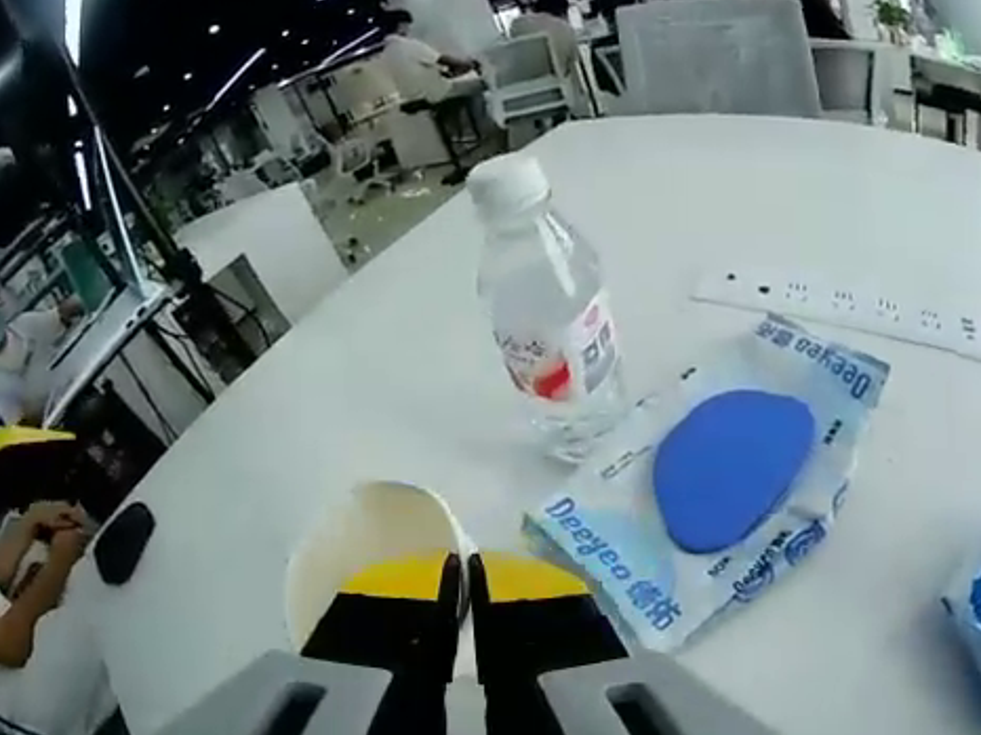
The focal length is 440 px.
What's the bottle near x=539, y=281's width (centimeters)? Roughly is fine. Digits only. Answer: 6
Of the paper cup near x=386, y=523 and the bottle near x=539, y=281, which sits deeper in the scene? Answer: bottle
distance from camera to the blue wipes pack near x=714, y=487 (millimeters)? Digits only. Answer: 197
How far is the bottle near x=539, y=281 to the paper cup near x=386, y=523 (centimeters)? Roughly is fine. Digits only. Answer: 12
